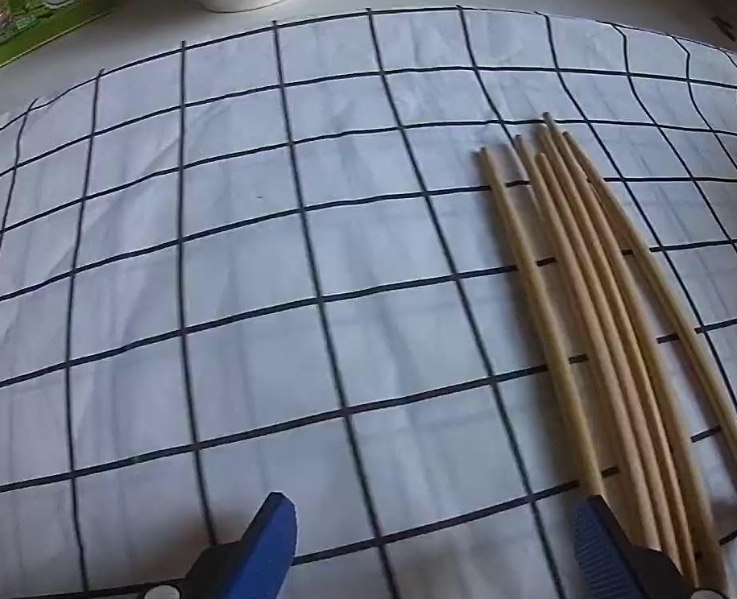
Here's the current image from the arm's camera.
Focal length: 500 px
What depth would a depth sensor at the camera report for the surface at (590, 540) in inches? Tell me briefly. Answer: Around 3.7 inches.
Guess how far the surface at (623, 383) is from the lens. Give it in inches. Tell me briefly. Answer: Close to 5.7 inches.
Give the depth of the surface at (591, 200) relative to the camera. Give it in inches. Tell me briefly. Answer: About 7.2 inches.
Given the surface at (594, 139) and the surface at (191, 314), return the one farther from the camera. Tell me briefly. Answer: The surface at (594, 139) is the farther one.
